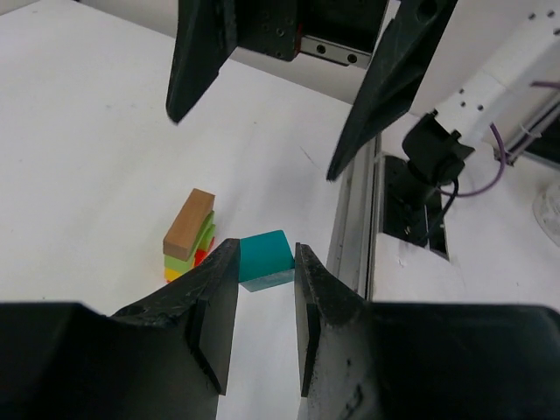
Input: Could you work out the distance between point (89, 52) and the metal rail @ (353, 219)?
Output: 568 mm.
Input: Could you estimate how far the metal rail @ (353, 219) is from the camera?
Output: 542 mm.
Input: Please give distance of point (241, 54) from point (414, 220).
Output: 524 mm.
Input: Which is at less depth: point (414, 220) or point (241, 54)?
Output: Point (414, 220).
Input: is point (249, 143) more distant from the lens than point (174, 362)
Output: Yes.
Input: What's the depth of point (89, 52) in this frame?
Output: 631 mm.
